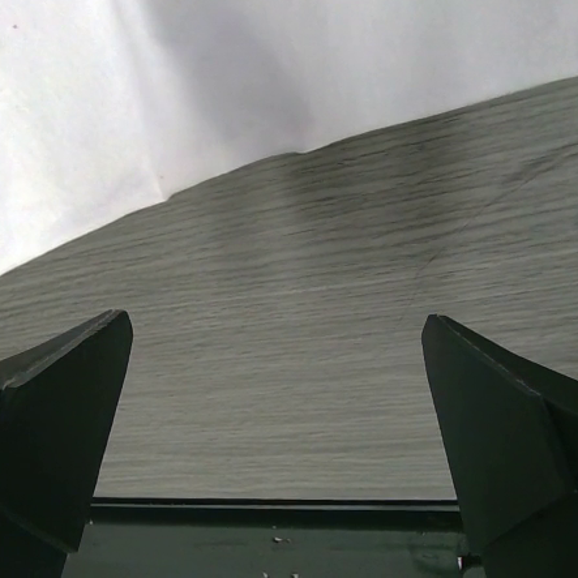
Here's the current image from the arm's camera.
Query: Could you work out how far sideways the hand needs to shift to line up with the hem @ (300, 146) in centimeters?
Result: Looks like 0.9cm to the right.
Query: Measured only along the gripper's pointing direction, how far away from the fingertips is the hem @ (300, 146) in centimeters?
Result: Close to 7.3cm.
